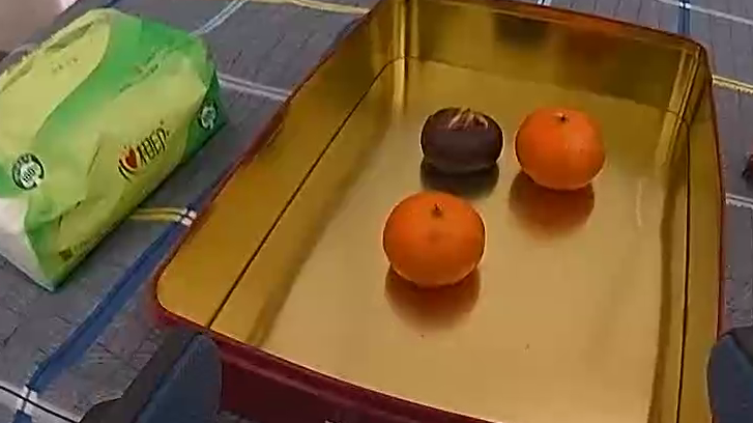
**Question:** Does the dark brown fruit located at (460, 141) stretch wider than 7 cm? (Y/N)
**Answer:** N

**Question:** The tangerine located at (431, 235) width?
**Answer:** Best guess: 3.9 cm.

**Question:** Find the distance between the green tissue pack located at (52, 150) and the camera.
**Answer:** 22.9 cm from the camera.

**Question:** Farther one, the tangerine located at (431, 235) or the dark brown fruit located at (460, 141)?
**Answer:** the dark brown fruit

